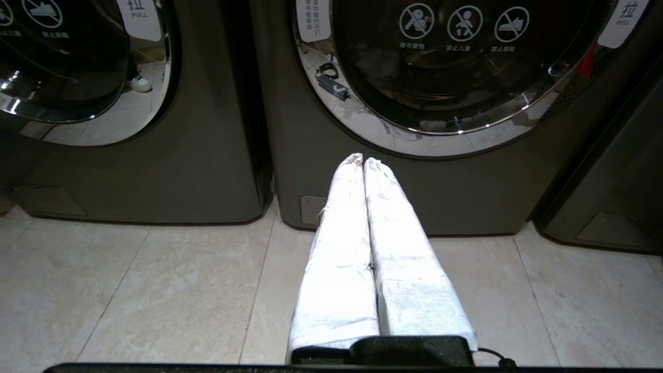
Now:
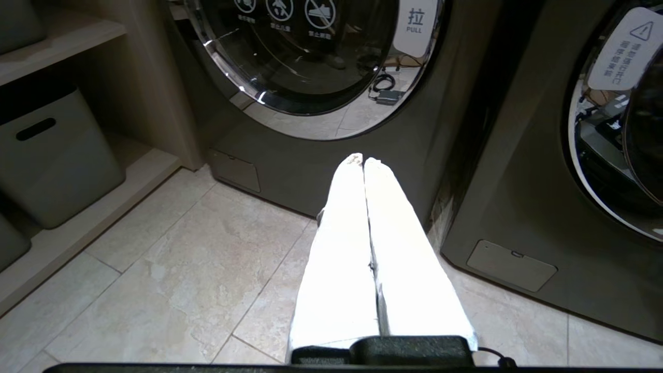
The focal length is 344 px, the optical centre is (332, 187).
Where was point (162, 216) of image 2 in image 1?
out of view
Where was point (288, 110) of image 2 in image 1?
[69, 119]
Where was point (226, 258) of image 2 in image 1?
[57, 293]
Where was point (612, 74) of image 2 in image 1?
[312, 27]
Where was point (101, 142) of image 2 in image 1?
out of view
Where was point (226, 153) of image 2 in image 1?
[28, 183]
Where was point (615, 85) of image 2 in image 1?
[319, 35]
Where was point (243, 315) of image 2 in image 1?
[85, 343]
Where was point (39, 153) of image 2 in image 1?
out of view
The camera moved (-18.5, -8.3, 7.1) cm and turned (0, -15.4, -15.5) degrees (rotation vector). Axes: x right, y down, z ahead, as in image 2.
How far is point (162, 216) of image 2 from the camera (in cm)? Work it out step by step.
Match in image 1: out of view, so can't triangulate
Estimated depth ≈ 98.5 cm
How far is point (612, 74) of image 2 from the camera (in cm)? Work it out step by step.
Match in image 1: (312, 27)
Lens distortion: small
Without the rotation = (312, 27) rotated by (0, 15.4, 15.5) degrees = (450, 34)
Disparity in x = 450 - 612 = -162 px
Pixels from centre = 450 - 332 = 118 px
Depth = (focal length · move right - pixels from centre · move ahead) / disparity = (344 · (-18.5) - 118 · 7.1) / (-162) = (-6364 - 837.8) / (-162) = -7201.8 / (-162) = 44.5 cm
